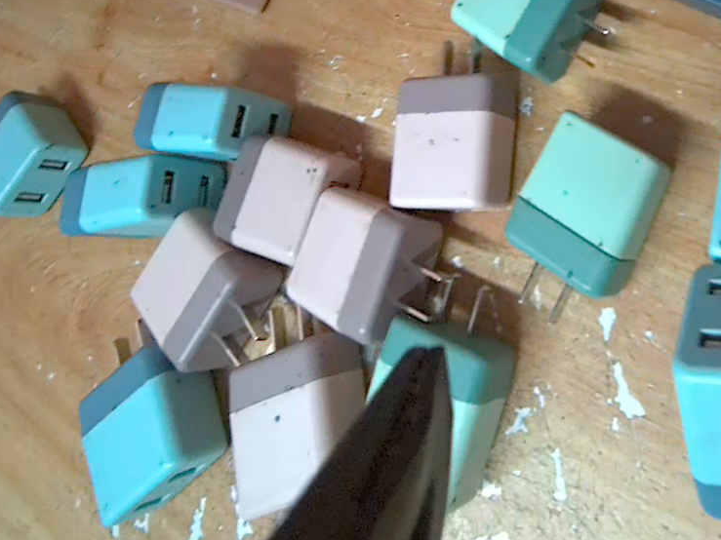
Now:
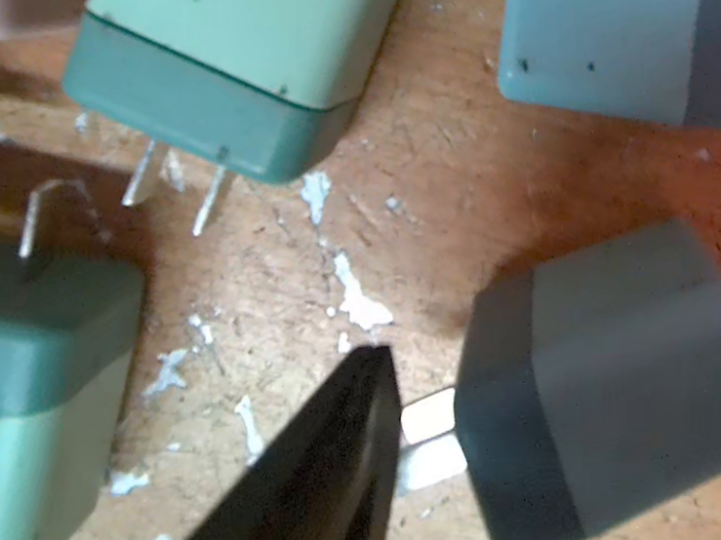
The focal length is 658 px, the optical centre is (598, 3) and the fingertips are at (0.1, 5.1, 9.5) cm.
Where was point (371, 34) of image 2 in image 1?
[644, 222]
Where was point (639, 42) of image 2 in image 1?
out of view
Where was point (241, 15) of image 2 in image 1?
[586, 203]
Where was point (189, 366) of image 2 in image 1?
[530, 420]
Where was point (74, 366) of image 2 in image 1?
[489, 385]
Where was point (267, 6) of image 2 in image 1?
[598, 200]
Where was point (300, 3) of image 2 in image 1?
[612, 200]
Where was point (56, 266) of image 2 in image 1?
[480, 335]
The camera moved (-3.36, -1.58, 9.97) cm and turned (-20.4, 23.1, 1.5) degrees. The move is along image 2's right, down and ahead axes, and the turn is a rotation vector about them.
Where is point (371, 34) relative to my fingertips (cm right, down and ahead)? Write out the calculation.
Same point in image 1: (644, 222)
Lens distortion: small, but non-square pixels can throw off triangulation
Depth by eye ≈ 11.8 cm
Right of the camera = (x - centre x) * depth / focal length = (371 - 598) * 11.8 / 658 = -4.1 cm
Down from the camera = (y - centre y) * depth / focal length = (34 - 3) * 11.8 / 658 = 0.6 cm
Offset = (right, down, depth) - fingertips = (-4.1, 0.6, 11.8) - (0.1, 5.1, 9.5) = (-4.2, -4.5, 2.3) cm
Would the fingertips close on that exact spot? no
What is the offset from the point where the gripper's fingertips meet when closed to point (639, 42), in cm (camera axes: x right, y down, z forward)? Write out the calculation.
Same point in image 1: out of view, so can't triangulate
Depth by eye ≈ 10.9 cm
Right of the camera = (x - centre x) * depth / focal length = (639 - 598) * 10.9 / 658 = 0.7 cm
Down from the camera = (y - centre y) * depth / focal length = (42 - 3) * 10.9 / 658 = 0.6 cm
Offset = (right, down, depth) - fingertips = (0.7, 0.6, 10.9) - (0.1, 5.1, 9.5) = (0.6, -4.5, 1.4) cm
Would the fingertips close on that exact spot? no
